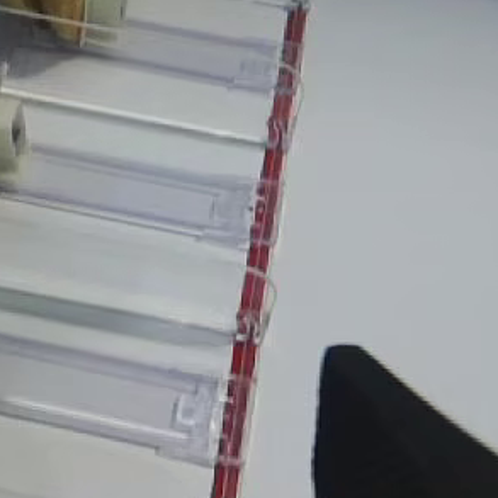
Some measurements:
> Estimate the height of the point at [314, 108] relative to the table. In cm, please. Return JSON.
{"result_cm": 0.0}
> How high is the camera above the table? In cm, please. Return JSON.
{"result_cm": 34.4}
